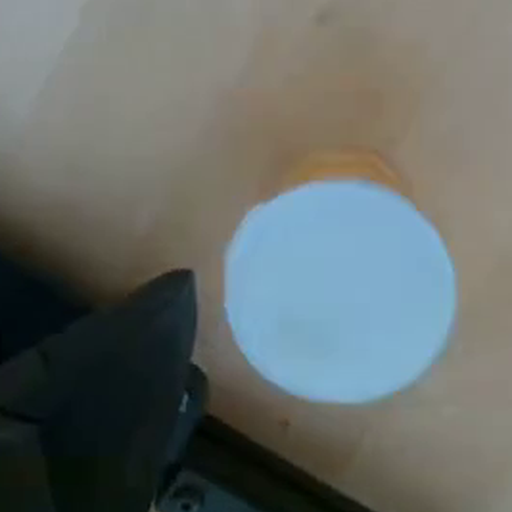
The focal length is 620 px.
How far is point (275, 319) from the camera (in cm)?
11.8
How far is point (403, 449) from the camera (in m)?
0.201
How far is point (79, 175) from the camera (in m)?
0.185
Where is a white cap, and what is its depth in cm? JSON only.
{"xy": [340, 294], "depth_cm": 11.7}
